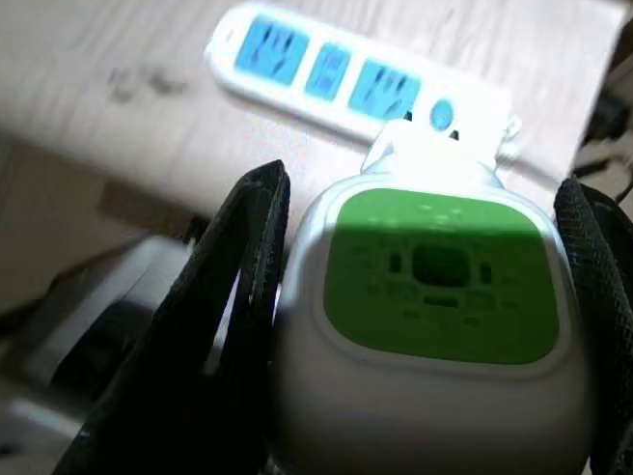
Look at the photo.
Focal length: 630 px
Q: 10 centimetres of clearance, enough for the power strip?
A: Yep
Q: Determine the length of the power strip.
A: ~17.2 centimetres
